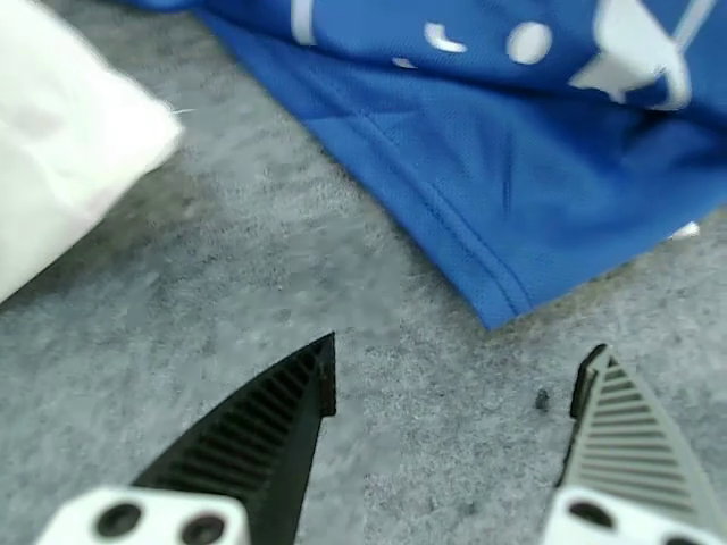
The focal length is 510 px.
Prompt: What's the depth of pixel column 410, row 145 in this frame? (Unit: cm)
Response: Around 17.1 centimeters.

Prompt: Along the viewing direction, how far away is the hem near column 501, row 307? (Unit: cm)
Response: It's roughly 16.3 centimeters from the lens.

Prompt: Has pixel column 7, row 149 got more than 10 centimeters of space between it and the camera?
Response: Yes.

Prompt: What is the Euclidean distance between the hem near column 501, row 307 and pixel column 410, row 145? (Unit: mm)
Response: 61 millimeters or so.

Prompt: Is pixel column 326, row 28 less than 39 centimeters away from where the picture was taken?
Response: Yes.

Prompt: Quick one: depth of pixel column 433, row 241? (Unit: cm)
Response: 17.2 centimeters or so.

